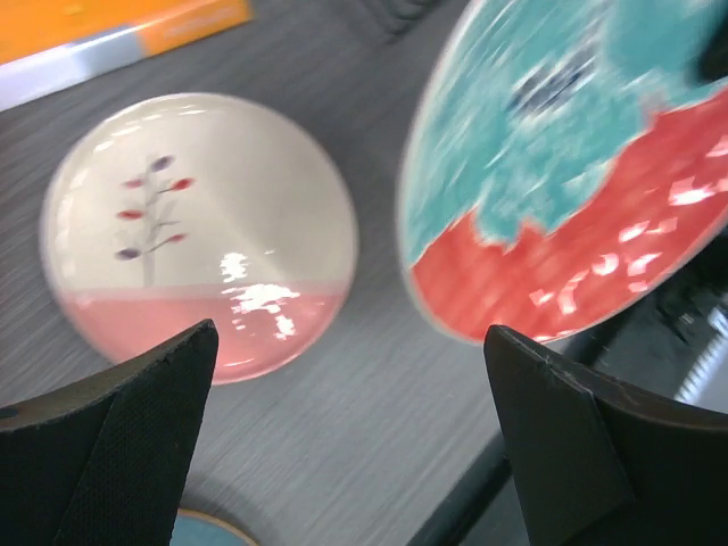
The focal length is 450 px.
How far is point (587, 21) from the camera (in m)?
0.174
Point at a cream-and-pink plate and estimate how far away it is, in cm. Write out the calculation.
Pixel: (198, 207)
Opposite edges: (46, 203), (353, 267)
Size in the image = √((353 − 46)² + (267 − 203)²) = 314 px
Physical size ≈ 21.5 cm
Distance from the camera = focal length × physical size / size in the image = 450 × 21.5 / 314 = 30.8 cm
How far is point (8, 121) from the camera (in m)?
0.291
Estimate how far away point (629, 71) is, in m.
0.199
